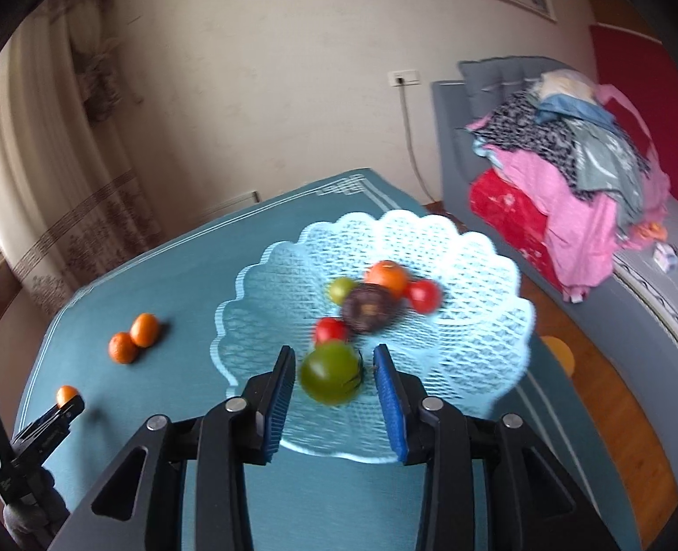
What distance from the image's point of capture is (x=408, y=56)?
43.97 inches

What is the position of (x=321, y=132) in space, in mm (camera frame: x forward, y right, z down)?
(1285, -88, -749)

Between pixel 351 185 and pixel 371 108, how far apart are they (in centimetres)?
112.0

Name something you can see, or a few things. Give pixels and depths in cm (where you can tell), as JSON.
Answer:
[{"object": "blurred green tomato", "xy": [330, 373], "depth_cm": 10.8}, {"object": "light-blue lace basket", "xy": [469, 345]}]

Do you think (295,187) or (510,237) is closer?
(510,237)

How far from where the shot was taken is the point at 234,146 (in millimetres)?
1202

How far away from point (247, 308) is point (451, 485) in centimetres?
19.2

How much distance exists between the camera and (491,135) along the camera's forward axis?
1106 mm

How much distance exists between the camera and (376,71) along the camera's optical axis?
45.25 inches

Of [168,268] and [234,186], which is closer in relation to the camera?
[168,268]

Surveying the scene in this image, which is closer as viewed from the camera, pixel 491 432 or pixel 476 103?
pixel 491 432

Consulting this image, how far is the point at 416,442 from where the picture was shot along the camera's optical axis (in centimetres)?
6.3

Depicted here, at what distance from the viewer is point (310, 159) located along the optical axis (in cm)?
135.3

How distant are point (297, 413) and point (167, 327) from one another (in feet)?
0.761

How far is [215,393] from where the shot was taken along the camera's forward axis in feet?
0.663

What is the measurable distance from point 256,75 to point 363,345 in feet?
4.534

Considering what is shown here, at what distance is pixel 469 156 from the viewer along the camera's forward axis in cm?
127.6

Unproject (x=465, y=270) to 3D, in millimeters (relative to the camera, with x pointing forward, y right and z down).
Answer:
(209, 105, -4)
